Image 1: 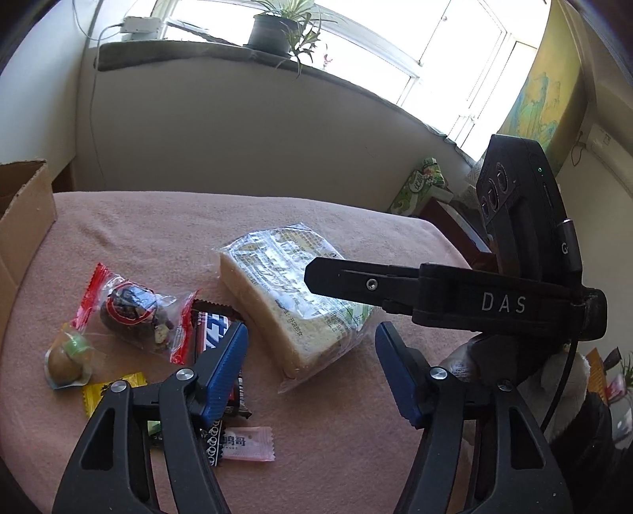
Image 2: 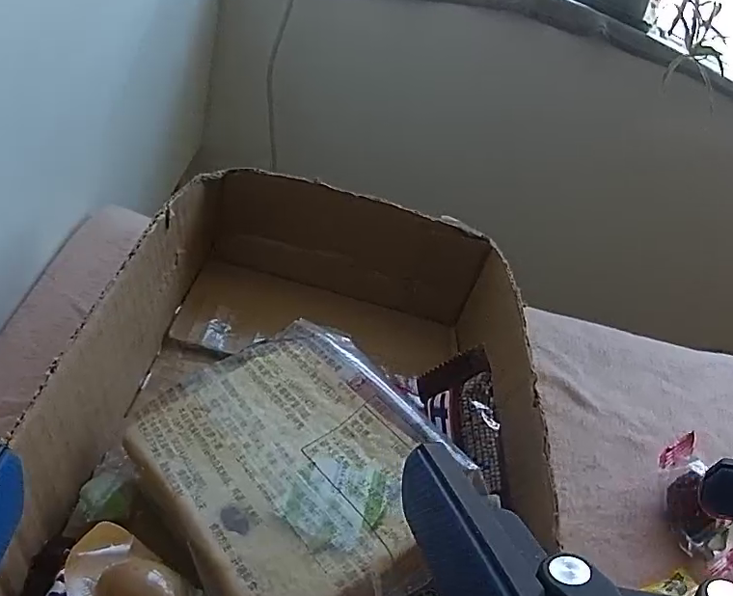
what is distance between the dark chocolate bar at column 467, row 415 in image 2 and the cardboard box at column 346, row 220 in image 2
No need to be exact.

The real-world distance between the dark chocolate bar at column 467, row 415 in image 2 and the cardboard box at column 346, row 220 in image 2 is approximately 15 cm.

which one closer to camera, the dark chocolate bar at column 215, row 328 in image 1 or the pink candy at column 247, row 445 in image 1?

Depth-wise, of the dark chocolate bar at column 215, row 328 in image 1 and the pink candy at column 247, row 445 in image 1, the nearer is the pink candy.

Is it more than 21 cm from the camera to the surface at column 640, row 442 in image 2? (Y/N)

Y.

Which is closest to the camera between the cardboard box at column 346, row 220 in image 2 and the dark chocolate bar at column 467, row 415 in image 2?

Comparing the cardboard box at column 346, row 220 in image 2 with the dark chocolate bar at column 467, row 415 in image 2, the nearer to the camera is the dark chocolate bar.

